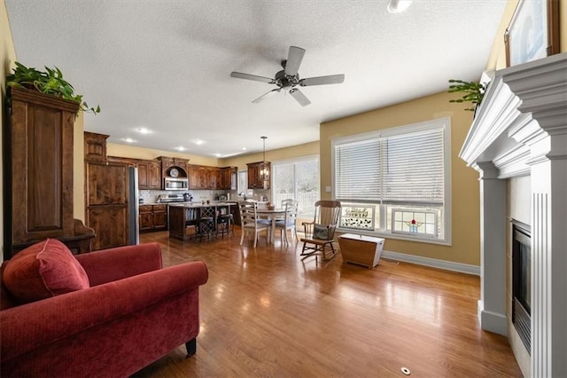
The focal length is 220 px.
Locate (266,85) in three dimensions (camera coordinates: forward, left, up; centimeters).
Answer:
(300, 24, 142)

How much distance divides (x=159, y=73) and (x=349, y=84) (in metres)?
2.43

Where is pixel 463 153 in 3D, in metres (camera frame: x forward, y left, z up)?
(1.92, -1.58, 0.32)

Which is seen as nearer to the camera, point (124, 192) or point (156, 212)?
point (124, 192)

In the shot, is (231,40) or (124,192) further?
(124,192)

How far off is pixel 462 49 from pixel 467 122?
1.27 m

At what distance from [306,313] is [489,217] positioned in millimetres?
1808

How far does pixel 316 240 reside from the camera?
12.1 feet

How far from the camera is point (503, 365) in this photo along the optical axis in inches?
58.4

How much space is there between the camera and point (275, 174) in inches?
294

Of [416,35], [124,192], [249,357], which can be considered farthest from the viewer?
[124,192]

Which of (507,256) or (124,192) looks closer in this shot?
(507,256)

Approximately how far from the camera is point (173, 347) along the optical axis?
1.45 meters

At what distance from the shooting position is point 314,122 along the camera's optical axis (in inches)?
183

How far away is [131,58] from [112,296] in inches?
95.8

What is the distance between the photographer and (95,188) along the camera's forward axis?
318cm

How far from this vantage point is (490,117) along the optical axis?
1014 millimetres

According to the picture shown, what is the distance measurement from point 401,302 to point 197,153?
7606mm

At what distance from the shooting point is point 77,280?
3.81ft

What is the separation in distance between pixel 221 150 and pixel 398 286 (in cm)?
646

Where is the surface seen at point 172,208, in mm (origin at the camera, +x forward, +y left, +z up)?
(5746, 2927, -525)

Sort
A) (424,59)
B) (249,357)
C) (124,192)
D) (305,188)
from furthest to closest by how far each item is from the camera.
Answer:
(305,188) > (124,192) > (424,59) > (249,357)

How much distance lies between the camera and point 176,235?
5590 mm
